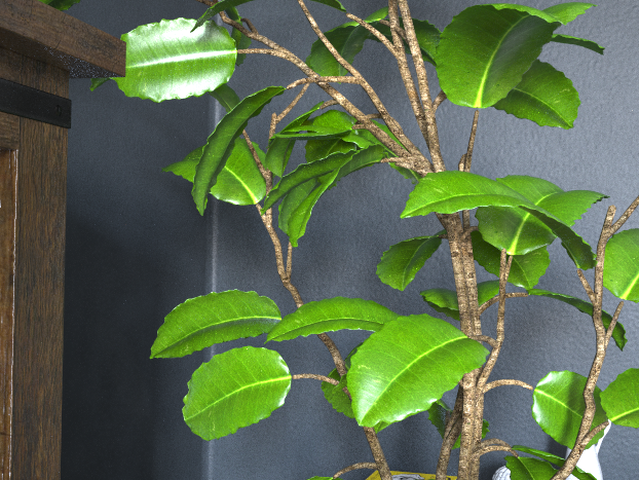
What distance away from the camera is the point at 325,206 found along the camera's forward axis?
2330mm

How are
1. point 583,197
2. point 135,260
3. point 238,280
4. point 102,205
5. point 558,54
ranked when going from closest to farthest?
point 583,197 → point 102,205 → point 135,260 → point 558,54 → point 238,280

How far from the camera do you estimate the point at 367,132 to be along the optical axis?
51.0 inches

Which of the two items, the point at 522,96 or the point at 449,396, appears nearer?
the point at 522,96

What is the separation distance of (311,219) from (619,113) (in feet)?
2.64

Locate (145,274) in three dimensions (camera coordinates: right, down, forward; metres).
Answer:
(-0.39, 0.08, 2.07)

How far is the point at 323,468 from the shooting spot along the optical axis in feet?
7.60

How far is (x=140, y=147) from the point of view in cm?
204

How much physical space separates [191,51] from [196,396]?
1.53 ft

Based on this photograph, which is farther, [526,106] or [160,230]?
[160,230]

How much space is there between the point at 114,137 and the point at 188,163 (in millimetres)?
480

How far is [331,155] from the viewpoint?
3.74ft

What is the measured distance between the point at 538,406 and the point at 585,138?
1140mm

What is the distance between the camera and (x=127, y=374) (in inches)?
78.8

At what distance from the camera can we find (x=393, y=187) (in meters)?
2.28

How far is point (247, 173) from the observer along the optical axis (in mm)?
1490

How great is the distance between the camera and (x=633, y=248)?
3.88ft

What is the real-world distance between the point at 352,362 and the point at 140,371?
1.18m

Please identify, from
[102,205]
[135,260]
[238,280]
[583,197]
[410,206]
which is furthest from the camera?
[238,280]

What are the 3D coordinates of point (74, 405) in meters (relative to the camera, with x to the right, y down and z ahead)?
(-0.47, 0.32, 1.80)

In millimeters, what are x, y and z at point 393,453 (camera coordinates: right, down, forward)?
(186, 534, 2267)

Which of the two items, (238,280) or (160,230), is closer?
(160,230)

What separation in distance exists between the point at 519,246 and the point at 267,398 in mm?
409
